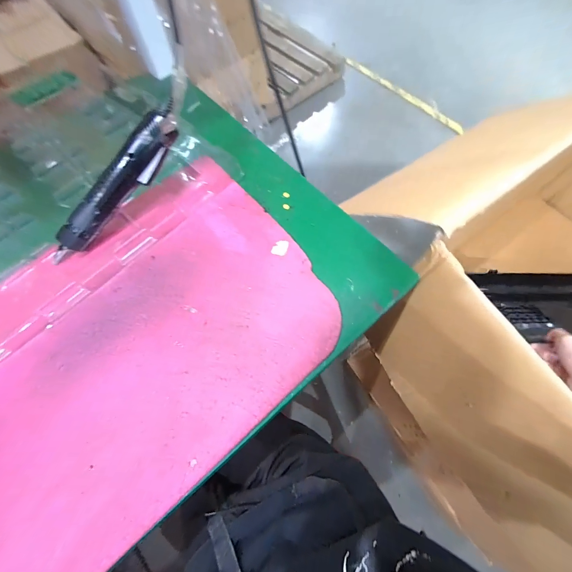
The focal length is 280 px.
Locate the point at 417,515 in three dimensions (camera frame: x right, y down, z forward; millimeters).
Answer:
(433, 756, 922)

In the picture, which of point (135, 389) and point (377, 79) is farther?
point (377, 79)

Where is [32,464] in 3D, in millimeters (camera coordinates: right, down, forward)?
(-250, 177, 277)

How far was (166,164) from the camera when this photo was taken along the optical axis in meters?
0.398

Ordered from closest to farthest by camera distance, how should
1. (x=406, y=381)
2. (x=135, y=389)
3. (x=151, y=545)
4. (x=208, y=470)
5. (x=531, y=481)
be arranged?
(x=208, y=470) < (x=135, y=389) < (x=531, y=481) < (x=406, y=381) < (x=151, y=545)

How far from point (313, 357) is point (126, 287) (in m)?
0.244

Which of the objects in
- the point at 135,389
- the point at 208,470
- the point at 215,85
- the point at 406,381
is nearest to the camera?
the point at 208,470

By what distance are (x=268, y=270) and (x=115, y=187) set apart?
0.684 feet

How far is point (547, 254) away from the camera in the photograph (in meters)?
0.601

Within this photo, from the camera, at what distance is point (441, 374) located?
38.4 centimetres

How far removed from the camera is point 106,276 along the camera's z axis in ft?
1.136

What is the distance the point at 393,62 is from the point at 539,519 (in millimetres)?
2401

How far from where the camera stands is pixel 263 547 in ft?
1.239

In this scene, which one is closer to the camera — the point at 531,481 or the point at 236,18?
the point at 531,481

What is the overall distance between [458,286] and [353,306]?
0.116 m

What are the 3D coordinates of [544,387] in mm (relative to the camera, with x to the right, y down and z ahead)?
(247, 97, 268)

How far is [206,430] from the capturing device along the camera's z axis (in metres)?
0.283

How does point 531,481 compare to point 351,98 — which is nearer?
point 531,481

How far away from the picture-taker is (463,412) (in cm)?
37.2

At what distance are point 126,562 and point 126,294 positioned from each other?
992 millimetres

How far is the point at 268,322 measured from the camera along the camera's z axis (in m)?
0.325

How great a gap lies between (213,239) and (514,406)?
1.312ft

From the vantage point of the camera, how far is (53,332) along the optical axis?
0.324 meters
